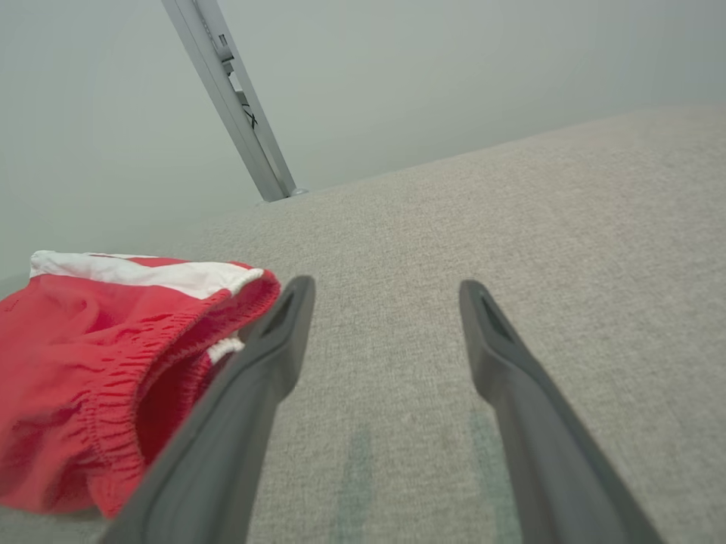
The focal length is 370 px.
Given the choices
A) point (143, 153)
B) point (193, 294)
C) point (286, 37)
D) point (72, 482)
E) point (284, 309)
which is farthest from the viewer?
point (143, 153)

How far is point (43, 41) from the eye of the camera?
54.2cm

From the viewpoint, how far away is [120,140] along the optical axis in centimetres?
62.9

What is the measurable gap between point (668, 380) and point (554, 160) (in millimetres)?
199

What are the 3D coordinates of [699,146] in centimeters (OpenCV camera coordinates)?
(23.8, -9.0, 23.9)

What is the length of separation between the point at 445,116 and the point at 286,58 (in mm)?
260

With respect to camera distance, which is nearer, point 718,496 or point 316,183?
point 718,496

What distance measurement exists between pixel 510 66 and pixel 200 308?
573mm

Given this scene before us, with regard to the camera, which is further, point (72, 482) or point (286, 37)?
point (286, 37)

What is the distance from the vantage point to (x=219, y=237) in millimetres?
337

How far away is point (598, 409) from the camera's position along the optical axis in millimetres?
128

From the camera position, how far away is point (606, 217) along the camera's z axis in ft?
0.668

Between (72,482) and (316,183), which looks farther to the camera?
(316,183)

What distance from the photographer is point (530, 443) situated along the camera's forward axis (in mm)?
63

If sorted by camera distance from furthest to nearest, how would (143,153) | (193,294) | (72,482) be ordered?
(143,153) > (193,294) > (72,482)

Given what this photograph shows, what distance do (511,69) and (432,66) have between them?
122 millimetres

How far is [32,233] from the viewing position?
2.469ft

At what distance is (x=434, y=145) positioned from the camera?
0.625 meters

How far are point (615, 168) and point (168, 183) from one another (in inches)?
26.72

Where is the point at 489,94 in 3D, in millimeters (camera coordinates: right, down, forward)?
(200, -282, 567)

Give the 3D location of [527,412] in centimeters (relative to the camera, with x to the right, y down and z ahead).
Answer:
(3.1, 2.6, 6.7)

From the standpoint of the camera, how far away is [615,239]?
0.618 ft

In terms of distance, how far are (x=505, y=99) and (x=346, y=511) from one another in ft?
2.013
